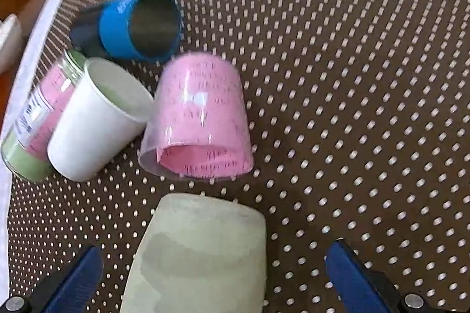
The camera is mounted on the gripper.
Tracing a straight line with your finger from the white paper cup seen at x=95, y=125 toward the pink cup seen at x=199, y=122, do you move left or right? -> Right.
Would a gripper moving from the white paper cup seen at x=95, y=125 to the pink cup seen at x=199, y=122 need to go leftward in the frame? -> No.
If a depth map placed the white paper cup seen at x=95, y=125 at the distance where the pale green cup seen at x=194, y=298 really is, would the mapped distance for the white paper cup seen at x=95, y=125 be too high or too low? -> Too low.
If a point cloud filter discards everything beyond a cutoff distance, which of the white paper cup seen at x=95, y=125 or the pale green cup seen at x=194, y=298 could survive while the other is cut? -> The pale green cup.
